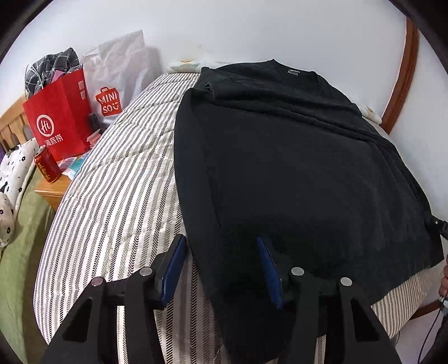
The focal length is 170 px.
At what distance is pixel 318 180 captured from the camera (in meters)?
0.163

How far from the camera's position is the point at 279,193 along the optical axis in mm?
148

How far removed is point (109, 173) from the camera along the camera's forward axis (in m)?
0.156

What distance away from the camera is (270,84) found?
357 mm

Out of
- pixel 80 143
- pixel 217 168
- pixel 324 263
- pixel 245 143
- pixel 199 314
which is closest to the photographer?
pixel 199 314

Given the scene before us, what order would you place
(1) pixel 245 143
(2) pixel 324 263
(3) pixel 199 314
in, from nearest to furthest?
(3) pixel 199 314, (2) pixel 324 263, (1) pixel 245 143

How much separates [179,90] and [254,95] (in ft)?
0.556

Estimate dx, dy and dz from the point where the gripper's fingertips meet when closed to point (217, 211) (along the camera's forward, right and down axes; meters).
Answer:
(0.002, -0.003, -0.020)

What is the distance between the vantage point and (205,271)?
10.7cm

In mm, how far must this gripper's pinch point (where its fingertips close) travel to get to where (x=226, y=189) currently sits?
41

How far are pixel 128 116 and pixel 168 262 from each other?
0.838ft

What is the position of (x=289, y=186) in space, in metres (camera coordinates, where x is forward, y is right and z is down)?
(0.154, 0.064, -0.006)

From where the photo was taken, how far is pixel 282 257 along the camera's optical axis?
0.298 feet

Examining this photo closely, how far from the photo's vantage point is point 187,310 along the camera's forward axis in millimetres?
91

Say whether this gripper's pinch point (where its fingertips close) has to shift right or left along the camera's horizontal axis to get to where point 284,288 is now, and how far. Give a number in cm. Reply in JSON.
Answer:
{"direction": "right", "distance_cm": 3.0}

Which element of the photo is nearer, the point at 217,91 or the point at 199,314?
the point at 199,314

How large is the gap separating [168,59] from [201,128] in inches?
17.06

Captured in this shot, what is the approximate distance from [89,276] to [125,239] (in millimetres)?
47

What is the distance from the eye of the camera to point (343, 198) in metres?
0.150

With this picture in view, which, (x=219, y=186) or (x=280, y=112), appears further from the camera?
(x=280, y=112)

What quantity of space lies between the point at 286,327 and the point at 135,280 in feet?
0.326

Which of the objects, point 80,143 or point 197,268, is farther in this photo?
point 80,143

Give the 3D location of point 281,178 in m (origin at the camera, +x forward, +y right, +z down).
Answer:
(0.159, 0.058, -0.013)

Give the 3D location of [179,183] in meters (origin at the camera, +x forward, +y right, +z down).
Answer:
(0.145, -0.036, -0.008)

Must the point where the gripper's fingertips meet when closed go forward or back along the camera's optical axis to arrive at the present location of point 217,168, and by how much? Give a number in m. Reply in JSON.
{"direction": "forward", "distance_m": 0.030}

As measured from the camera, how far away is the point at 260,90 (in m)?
0.252

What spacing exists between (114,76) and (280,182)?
49.5 cm
